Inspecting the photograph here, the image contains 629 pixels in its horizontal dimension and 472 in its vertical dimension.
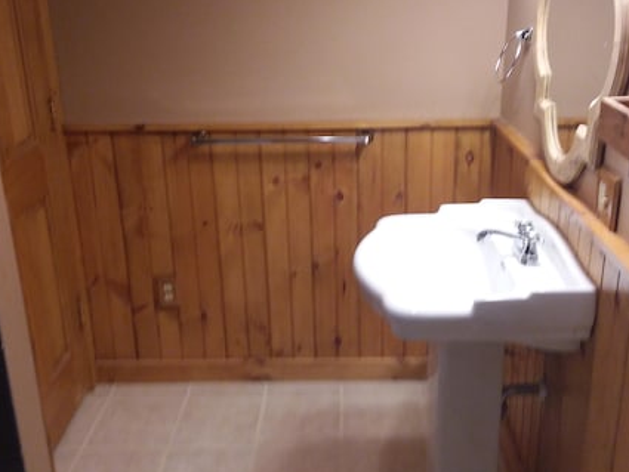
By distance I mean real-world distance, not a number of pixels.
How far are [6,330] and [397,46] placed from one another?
1.50 metres

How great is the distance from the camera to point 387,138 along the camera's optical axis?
8.36 ft

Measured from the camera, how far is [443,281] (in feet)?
5.99

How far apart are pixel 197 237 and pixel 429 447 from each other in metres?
1.16

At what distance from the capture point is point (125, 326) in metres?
2.82

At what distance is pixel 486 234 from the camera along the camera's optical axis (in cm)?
182

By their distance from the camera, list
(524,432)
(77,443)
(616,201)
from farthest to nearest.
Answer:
(77,443), (524,432), (616,201)

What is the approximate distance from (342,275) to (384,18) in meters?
0.93

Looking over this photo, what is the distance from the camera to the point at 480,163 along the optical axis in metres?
2.57

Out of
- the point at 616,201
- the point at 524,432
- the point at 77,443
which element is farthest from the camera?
the point at 77,443

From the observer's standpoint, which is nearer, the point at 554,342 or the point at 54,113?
the point at 554,342

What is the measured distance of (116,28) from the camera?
8.12ft

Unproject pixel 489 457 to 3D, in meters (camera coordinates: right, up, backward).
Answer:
(0.46, -0.58, -1.91)

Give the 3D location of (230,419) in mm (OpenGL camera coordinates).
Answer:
(-303, -660, -2649)

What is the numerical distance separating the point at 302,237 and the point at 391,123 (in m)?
0.52

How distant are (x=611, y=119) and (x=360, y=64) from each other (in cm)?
120

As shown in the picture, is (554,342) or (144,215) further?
(144,215)

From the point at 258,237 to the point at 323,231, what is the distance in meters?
0.24

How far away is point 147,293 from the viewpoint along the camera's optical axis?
9.09 ft

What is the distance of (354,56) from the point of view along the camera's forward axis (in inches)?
97.5

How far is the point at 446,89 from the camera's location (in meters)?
2.50

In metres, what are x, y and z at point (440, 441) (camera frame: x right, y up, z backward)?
(0.33, -0.53, -1.89)
